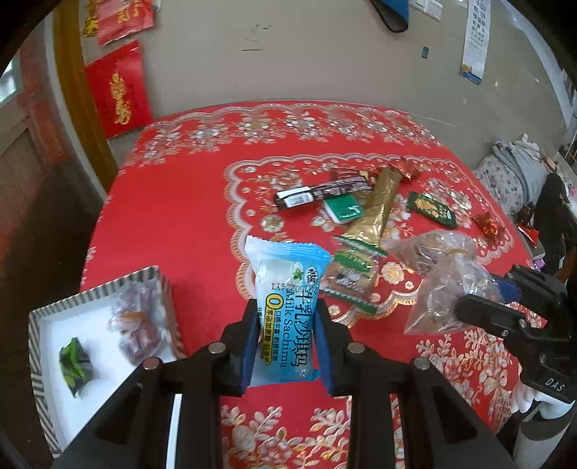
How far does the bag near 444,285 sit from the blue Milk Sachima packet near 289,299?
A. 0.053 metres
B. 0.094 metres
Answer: B
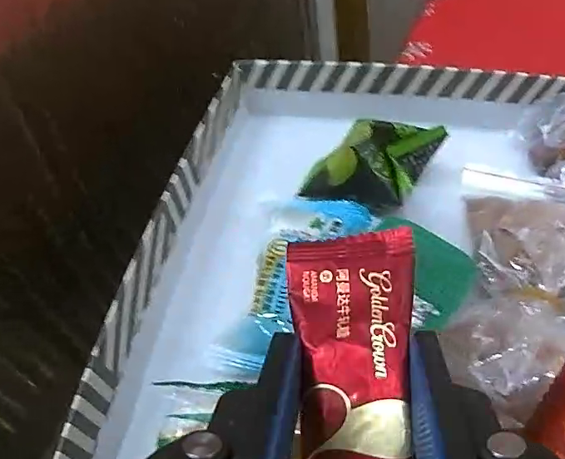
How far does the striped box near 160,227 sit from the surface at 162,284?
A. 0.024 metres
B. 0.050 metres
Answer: A
